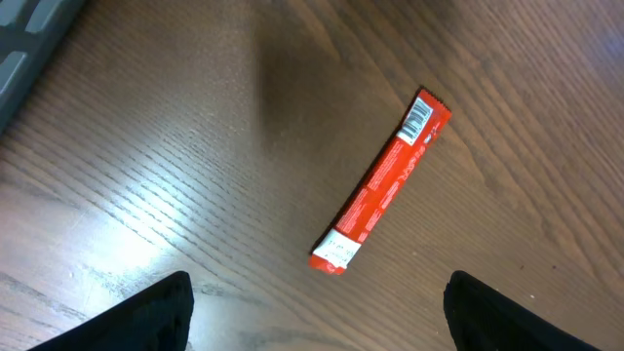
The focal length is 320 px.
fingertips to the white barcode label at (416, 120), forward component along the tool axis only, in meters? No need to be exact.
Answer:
about 0.16 meters
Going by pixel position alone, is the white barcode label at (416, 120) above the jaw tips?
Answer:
yep
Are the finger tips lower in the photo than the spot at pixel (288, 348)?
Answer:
nope
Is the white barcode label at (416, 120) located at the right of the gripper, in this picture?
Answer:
yep
